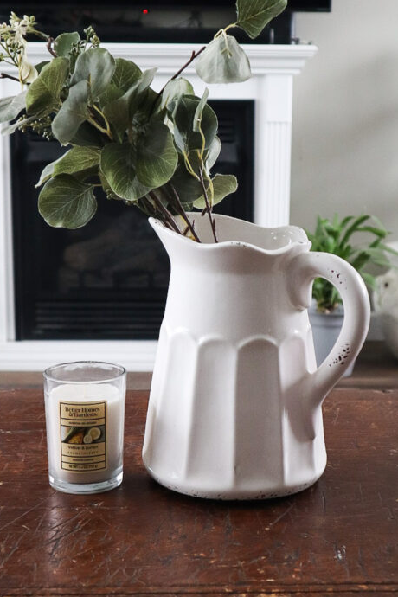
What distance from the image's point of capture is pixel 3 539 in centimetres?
67

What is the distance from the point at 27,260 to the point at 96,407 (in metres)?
2.07

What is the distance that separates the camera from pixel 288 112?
8.67ft

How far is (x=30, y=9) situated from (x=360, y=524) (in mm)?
2375

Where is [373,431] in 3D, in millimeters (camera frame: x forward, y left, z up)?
(945, -194, -148)

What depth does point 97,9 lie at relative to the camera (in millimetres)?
2772

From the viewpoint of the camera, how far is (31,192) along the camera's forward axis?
2.71 meters

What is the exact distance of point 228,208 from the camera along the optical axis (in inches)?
107

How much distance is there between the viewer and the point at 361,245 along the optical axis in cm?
311

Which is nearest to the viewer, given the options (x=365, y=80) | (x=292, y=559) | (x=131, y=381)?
(x=292, y=559)

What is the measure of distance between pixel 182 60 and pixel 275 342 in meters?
1.99

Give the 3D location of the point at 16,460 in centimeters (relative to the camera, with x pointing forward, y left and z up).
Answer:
(85, 18, -16)

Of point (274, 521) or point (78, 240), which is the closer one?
point (274, 521)

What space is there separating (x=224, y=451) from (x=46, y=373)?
18 cm

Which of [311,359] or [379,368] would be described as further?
[379,368]

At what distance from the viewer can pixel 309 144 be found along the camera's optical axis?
303 cm

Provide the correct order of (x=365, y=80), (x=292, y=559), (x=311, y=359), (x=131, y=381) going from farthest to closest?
1. (x=365, y=80)
2. (x=131, y=381)
3. (x=311, y=359)
4. (x=292, y=559)

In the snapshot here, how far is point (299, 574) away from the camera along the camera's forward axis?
0.63 m

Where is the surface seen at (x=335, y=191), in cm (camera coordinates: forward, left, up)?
(306, -50, 39)

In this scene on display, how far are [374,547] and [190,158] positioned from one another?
366 mm

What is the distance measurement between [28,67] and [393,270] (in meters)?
2.19

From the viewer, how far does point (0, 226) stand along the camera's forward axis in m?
2.68
